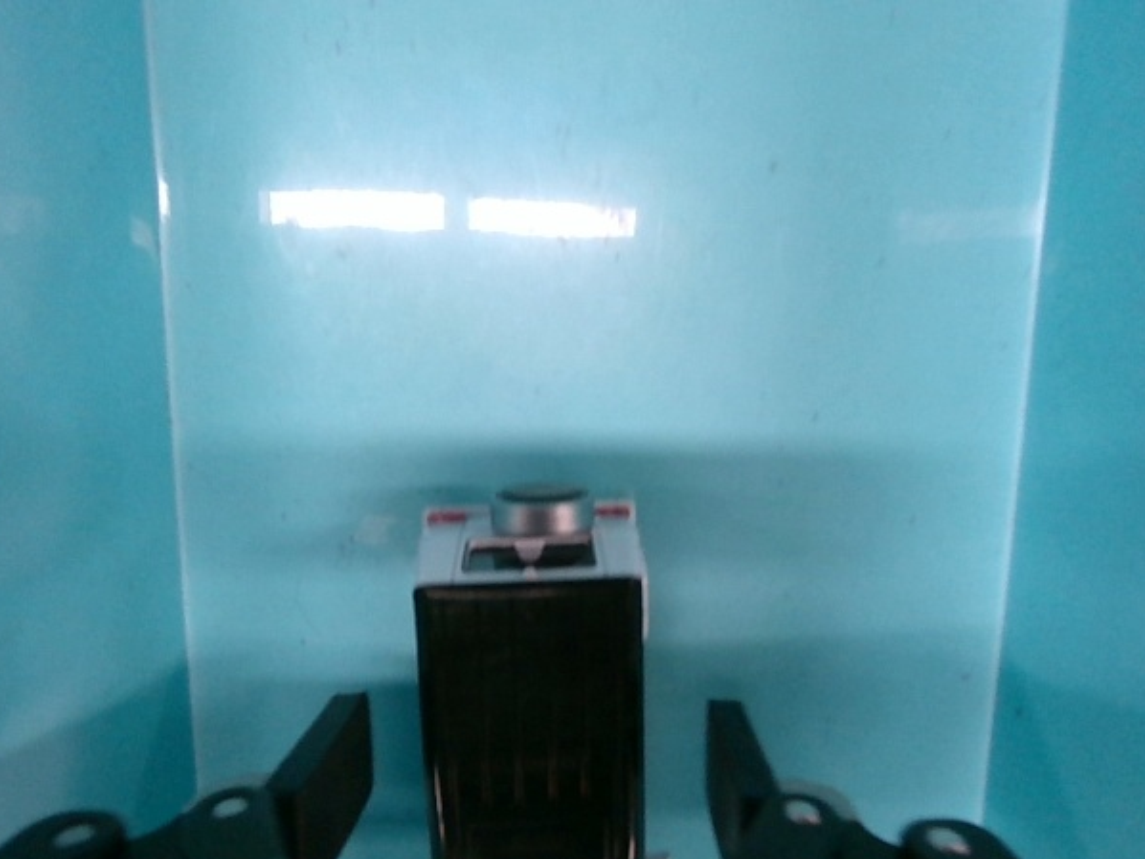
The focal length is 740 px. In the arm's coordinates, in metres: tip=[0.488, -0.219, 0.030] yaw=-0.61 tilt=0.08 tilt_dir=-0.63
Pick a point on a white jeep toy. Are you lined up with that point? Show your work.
White jeep toy: pixel (535, 737)
Going straight down, the gripper lands at: (543, 731)
Error right in the picture: about -0.001 m
Error up in the picture: about 0.009 m
Picture right, in the arm's axes = (cos(yaw), sin(yaw)) = (cos(-0.61), sin(-0.61)) = (0.820, -0.573)
Picture up, in the arm's axes = (-sin(yaw), cos(yaw)) = (0.573, 0.820)
Move = error right * picture right + error up * picture up = -0.001 * (0.820, -0.573) + 0.009 * (0.573, 0.820) = (0.004, 0.008) m
Goal = tip + move = (0.488, -0.219) + (0.004, 0.008) = (0.492, -0.211) m
Distance to move = sqrt(0.004^2 + 0.008^2) = 0.009 m
Lined up (within 0.02 m)? 0.009 < 0.02, so yes
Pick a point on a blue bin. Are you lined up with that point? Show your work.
Blue bin: pixel (588, 326)
Going straight down, the gripper lands at: (543, 731)
Error right in the picture: about 0.014 m
Error up in the picture: about 0.090 m
Picture right, in the arm's axes = (cos(yaw), sin(yaw)) = (cos(-0.61), sin(-0.61)) = (0.820, -0.573)
Picture up, in the arm's axes = (-sin(yaw), cos(yaw)) = (0.573, 0.820)
Move = error right * picture right + error up * picture up = 0.014 * (0.820, -0.573) + 0.090 * (0.573, 0.820) = (0.063, 0.066) m
Goal = tip + move = (0.488, -0.219) + (0.063, 0.066) = (0.551, -0.153) m
Distance to move = sqrt(0.063^2 + 0.066^2) = 0.091 m
Lined up (within 0.02 m)? 0.091 >= 0.02, so no
